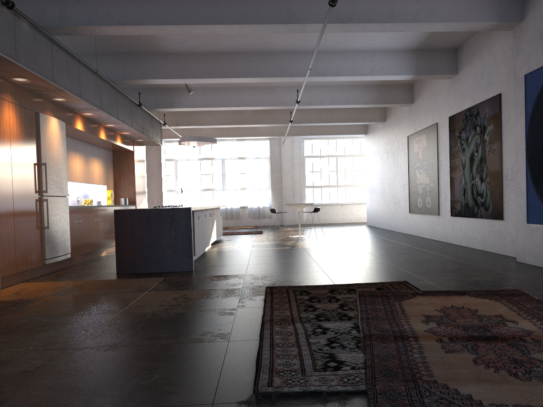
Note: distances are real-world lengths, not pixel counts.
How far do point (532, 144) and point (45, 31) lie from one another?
6.67m

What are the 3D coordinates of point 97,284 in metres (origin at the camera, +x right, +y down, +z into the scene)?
(-2.28, 1.06, 6.44)

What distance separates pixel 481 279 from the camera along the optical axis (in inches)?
225

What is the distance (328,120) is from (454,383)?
1361 cm

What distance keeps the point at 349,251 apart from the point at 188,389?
22.9 feet

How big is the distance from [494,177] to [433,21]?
298cm

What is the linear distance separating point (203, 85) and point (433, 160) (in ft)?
19.3

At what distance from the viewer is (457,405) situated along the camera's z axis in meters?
2.21

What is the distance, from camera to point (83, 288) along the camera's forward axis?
613 centimetres

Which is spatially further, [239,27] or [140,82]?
[140,82]

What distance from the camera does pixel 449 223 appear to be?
10.4m

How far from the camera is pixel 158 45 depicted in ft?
30.2

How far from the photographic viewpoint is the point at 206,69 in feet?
31.8

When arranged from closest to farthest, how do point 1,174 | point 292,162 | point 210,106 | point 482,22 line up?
1. point 1,174
2. point 482,22
3. point 210,106
4. point 292,162

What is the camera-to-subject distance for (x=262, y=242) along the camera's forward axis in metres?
12.1

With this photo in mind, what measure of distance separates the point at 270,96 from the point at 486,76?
18.5 feet

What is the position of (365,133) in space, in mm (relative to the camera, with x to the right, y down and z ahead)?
(3549, -2639, 18430)

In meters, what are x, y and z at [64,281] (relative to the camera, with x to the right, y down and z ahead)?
(-2.82, 1.07, 6.75)

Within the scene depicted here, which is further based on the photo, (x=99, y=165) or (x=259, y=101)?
(x=259, y=101)

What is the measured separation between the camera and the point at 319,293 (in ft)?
16.7

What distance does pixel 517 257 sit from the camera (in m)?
7.13

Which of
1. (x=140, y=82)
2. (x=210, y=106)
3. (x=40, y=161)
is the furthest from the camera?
(x=210, y=106)

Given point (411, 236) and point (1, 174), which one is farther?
point (411, 236)
